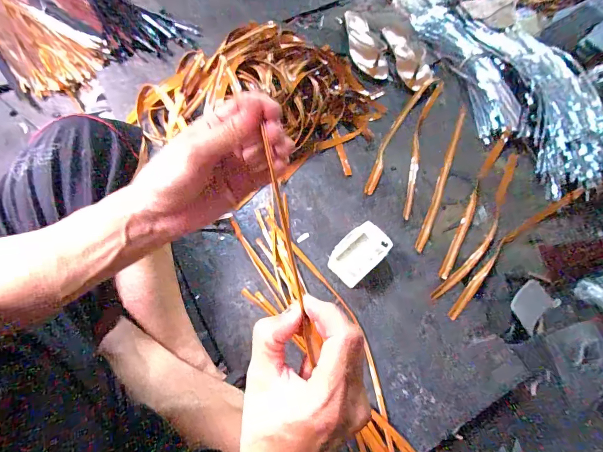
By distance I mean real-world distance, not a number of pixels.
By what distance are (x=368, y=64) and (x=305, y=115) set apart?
0.29 meters

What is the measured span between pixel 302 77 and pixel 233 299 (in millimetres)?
467

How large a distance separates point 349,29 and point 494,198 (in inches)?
22.31

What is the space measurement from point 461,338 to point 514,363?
0.368 feet

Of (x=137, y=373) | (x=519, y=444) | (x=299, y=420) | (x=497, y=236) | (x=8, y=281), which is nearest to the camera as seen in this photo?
(x=299, y=420)

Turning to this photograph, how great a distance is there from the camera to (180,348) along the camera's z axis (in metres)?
0.51

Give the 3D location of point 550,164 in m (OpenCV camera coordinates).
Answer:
(0.561, -0.138, 0.797)

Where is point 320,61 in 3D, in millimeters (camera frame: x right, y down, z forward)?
(41, -358, 772)

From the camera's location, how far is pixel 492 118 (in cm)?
87.3

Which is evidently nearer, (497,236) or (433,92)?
(497,236)

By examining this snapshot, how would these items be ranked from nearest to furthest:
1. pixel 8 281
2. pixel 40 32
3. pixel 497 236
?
1. pixel 8 281
2. pixel 497 236
3. pixel 40 32

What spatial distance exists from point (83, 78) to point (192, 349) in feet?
2.17

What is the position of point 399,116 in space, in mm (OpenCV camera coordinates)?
(239, -269, 870)

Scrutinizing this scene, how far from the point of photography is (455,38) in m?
1.00

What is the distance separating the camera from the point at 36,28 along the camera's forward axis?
83.3cm

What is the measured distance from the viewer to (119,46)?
2.690ft

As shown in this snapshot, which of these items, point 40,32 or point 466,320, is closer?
point 466,320

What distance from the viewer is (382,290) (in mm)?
622

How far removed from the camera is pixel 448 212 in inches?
28.82

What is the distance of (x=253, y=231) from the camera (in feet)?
2.14

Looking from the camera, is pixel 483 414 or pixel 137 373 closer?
pixel 137 373

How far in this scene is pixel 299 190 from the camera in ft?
2.31

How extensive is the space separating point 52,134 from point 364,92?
0.65 metres
